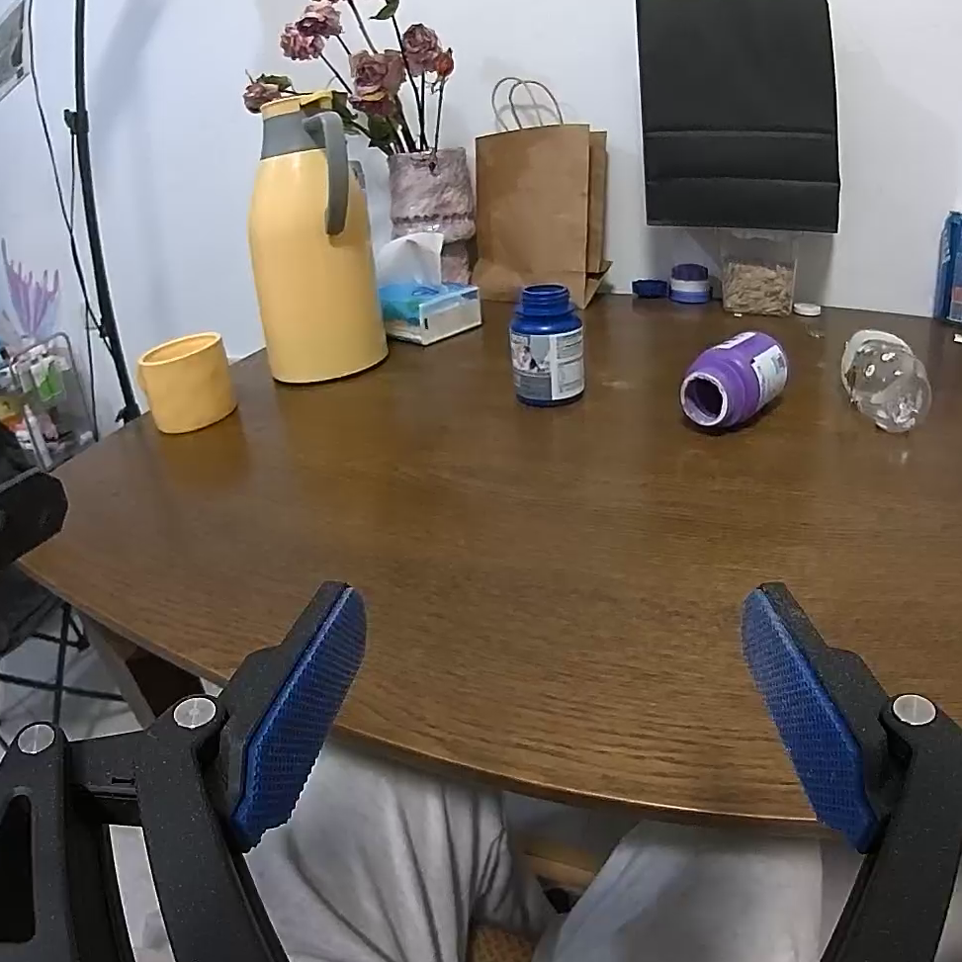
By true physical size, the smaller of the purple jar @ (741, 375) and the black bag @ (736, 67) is the purple jar.
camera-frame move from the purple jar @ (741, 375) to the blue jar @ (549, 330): 145 mm left, 40 mm up and 56 mm forward
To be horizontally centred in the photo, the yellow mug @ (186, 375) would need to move right.
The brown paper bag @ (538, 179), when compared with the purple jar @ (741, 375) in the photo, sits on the left.
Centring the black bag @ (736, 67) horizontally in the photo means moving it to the left.
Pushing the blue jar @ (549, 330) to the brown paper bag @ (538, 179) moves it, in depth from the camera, farther
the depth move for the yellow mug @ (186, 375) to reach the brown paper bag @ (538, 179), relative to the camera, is farther
